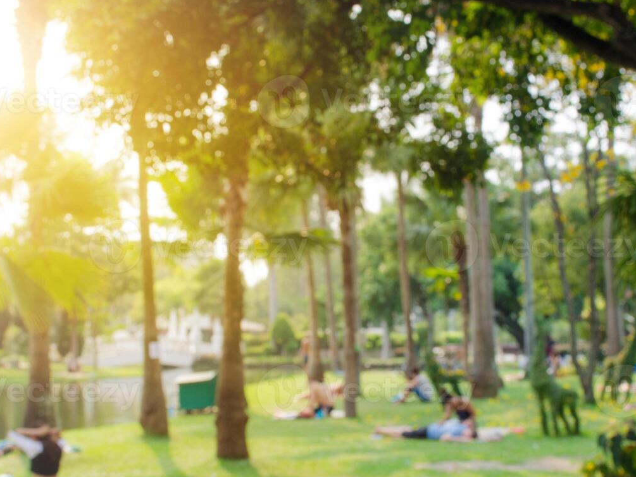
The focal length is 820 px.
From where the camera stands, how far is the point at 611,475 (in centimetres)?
993

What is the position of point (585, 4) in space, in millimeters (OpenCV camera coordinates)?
(2453, -2146, 7596)

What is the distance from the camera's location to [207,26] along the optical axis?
9237 mm

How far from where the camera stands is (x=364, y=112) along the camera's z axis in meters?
11.7

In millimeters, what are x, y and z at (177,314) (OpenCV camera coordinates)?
(-12228, 6593, 71822)

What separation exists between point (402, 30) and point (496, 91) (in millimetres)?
2213

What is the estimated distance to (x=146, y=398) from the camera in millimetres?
17639

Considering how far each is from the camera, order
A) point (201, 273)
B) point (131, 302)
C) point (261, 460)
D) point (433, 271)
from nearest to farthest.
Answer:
point (261, 460) → point (433, 271) → point (201, 273) → point (131, 302)

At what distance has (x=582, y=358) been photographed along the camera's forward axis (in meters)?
38.9

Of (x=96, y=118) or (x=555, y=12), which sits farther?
(x=96, y=118)

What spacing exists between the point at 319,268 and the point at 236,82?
63720mm

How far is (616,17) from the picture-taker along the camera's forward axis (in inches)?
293

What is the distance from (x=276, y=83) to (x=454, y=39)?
243 cm

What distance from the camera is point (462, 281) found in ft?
94.3

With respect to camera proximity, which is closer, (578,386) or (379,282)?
(578,386)

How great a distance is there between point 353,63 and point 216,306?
139 feet

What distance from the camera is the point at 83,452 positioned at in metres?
15.3

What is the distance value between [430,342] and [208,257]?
13912 millimetres

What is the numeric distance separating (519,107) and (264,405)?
1794 centimetres

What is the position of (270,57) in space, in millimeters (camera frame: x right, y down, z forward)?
(-587, -2245, 10319)

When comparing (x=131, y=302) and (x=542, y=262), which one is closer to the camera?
(x=542, y=262)

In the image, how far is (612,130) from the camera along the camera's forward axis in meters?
9.51

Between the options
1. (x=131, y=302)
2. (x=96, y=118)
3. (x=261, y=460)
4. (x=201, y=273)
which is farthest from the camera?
(x=131, y=302)
